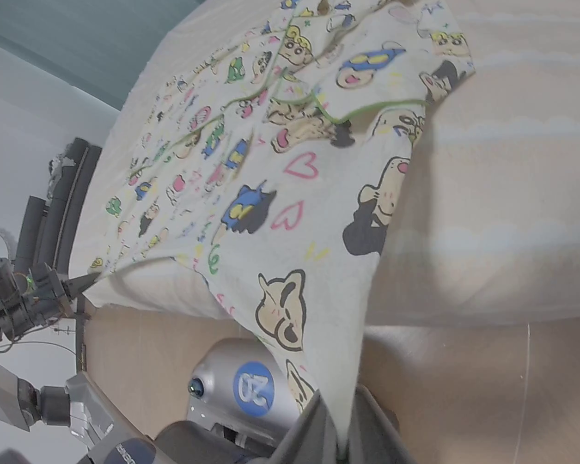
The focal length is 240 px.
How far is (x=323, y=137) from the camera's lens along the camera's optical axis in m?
0.165

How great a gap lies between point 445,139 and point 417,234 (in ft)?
0.235

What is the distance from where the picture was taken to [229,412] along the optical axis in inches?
14.65

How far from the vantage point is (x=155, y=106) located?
0.549 metres

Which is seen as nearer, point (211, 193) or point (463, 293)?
point (463, 293)

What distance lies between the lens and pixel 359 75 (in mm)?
155

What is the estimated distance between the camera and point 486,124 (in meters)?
0.124

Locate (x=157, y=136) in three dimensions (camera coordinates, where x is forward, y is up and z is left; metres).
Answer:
(0.440, 0.188, 0.262)

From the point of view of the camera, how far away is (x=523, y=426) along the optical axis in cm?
23.9

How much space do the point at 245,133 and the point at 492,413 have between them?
2.129ft

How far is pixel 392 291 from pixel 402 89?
13.6 cm

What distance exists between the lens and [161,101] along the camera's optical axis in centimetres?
52.9

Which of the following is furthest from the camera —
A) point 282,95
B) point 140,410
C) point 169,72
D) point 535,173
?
point 140,410

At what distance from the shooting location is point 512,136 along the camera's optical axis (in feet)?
0.365

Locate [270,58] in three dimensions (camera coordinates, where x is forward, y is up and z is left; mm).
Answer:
(264, 211, 31)

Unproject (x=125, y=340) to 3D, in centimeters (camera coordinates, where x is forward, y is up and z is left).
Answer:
(118.9, -58.5, 97.9)

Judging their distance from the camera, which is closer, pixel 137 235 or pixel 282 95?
pixel 282 95

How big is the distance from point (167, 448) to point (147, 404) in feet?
3.424

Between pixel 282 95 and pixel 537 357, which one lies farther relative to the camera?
pixel 537 357

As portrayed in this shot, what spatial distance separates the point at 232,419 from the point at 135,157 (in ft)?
1.880

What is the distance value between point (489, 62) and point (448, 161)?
11.0cm

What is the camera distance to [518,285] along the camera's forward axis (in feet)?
0.318

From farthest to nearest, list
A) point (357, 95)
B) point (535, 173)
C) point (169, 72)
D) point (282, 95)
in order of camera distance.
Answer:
point (169, 72) > point (282, 95) > point (357, 95) > point (535, 173)
